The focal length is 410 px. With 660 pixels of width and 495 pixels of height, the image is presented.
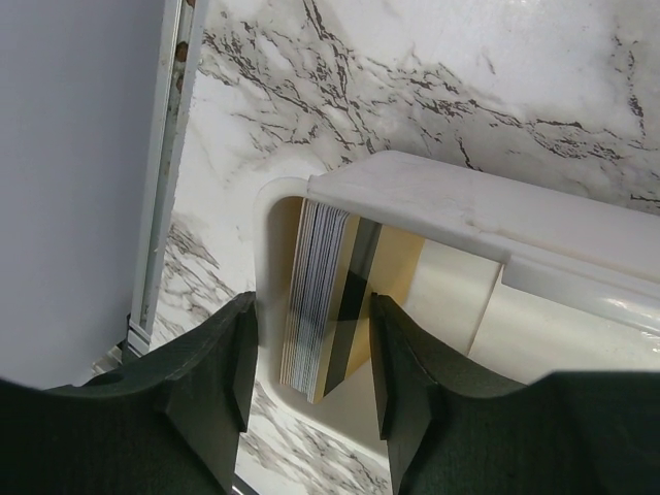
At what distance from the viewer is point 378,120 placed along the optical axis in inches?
5.98

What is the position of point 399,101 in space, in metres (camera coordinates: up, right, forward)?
(0.054, 0.024, 0.145)

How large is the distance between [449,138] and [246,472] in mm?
347

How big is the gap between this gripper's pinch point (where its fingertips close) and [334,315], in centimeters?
2.3

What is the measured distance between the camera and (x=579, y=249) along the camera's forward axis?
0.086m

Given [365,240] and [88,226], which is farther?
[88,226]

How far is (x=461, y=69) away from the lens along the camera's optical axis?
0.130 meters

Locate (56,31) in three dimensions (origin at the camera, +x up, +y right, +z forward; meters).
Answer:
(0.100, -0.125, 0.180)

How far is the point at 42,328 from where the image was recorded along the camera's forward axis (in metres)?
0.305

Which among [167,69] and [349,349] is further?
[167,69]

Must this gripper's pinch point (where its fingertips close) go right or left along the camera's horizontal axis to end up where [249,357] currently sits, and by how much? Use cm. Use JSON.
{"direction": "left", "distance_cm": 1.9}

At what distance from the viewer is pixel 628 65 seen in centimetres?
11.1

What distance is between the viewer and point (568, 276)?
7.8 centimetres

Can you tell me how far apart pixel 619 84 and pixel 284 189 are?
9.9 cm

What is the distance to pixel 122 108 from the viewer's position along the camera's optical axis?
0.761ft

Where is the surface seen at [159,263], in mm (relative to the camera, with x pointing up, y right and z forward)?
(-8, -133, 307)

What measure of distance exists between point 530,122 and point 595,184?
29 mm

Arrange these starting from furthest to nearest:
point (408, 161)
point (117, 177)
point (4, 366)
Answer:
point (4, 366) > point (117, 177) > point (408, 161)

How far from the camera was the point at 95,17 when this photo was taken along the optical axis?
189 millimetres

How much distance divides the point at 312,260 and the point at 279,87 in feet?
0.282

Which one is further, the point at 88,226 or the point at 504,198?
the point at 88,226

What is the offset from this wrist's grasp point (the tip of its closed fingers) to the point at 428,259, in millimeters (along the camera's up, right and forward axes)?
(16, 45, 12)

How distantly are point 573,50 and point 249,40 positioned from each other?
4.59 inches

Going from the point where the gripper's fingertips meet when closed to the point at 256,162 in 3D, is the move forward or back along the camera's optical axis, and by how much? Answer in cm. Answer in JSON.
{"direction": "forward", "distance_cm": 4.1}

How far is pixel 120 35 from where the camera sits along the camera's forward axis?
0.203m

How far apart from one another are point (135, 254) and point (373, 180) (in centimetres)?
28.3

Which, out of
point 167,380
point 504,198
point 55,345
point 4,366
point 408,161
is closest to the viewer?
point 167,380
